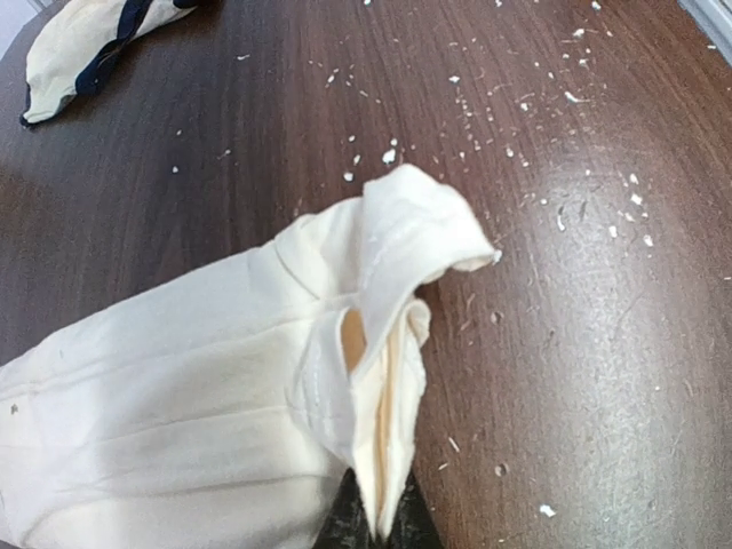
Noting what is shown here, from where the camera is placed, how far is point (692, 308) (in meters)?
0.10

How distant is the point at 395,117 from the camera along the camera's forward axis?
131 mm

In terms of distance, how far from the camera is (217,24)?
0.17m

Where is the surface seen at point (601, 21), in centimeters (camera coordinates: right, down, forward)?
(10.8, -12.7, 13.3)

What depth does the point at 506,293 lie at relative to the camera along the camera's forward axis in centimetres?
10.7

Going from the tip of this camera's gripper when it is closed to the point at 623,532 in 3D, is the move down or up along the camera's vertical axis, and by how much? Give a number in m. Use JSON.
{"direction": "down", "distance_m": 0.019}

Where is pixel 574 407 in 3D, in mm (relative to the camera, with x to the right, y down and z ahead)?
(56, 34, 94)

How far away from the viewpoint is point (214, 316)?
0.11 metres

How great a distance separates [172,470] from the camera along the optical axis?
0.09 meters

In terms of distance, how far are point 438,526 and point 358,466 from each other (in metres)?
0.04

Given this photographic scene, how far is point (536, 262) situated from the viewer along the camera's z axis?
108mm

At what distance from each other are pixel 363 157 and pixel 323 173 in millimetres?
15

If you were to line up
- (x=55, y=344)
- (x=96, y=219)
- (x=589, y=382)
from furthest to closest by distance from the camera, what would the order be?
1. (x=96, y=219)
2. (x=55, y=344)
3. (x=589, y=382)

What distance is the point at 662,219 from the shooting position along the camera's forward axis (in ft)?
0.34

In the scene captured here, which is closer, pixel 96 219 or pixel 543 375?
pixel 543 375

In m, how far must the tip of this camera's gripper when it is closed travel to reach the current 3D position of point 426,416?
0.02

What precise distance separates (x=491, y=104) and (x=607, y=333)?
0.09m

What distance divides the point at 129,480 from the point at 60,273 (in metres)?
0.11

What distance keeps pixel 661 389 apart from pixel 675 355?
0.01 m

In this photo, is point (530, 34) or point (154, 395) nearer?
point (154, 395)

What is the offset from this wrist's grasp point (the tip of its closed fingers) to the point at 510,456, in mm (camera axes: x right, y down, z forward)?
(36, -6, 1)

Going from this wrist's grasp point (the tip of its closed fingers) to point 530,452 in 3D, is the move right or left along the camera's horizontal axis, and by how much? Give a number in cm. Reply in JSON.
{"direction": "right", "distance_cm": 4.1}

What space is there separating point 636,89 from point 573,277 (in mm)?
93

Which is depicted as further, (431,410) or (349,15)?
(349,15)

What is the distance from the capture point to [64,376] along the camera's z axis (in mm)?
111

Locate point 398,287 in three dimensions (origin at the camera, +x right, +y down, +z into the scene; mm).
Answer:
(4, 0, 74)

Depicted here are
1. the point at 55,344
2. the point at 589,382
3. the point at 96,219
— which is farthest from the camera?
the point at 96,219
